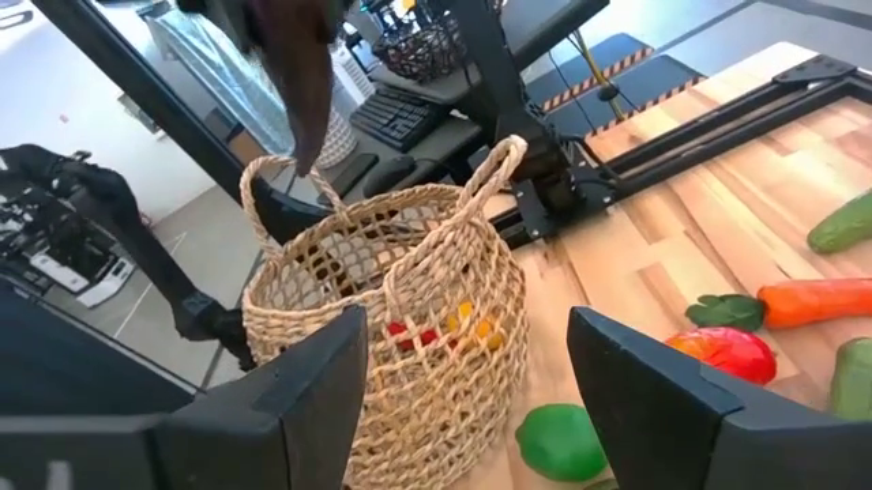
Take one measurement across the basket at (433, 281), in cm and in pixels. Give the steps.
Physical size ≈ 28.2 cm
Edge pixels: (244, 316), (525, 312)
Size in pixels = √((525 − 244)² + (316 − 312)²) = 281 px
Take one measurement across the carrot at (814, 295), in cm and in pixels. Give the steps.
Physical size ≈ 3.5 cm
Edge pixels: (812, 280), (819, 320)
Size in pixels = √((819 − 812)² + (320 − 280)²) = 41 px
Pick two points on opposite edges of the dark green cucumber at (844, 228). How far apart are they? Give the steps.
Physical size ≈ 3.4 cm
Edge pixels: (836, 211), (852, 244)
Size in pixels = √((852 − 836)² + (244 − 211)²) = 37 px
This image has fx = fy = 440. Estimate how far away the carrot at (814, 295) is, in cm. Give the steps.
Depth = focal length × physical size ÷ size in pixels = 440 × 3.5 ÷ 41 = 37.6 cm
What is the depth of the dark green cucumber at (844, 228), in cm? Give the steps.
Depth = focal length × physical size ÷ size in pixels = 440 × 3.4 ÷ 37 = 40.4 cm
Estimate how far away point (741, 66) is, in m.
0.687
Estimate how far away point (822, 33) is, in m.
1.898
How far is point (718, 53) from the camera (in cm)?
219.1
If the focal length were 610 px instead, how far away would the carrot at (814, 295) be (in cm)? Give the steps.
Depth = focal length × physical size ÷ size in pixels = 610 × 3.5 ÷ 41 = 52.1 cm
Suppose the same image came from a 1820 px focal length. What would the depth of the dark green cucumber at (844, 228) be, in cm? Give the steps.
Depth = focal length × physical size ÷ size in pixels = 1820 × 3.4 ÷ 37 = 167.2 cm
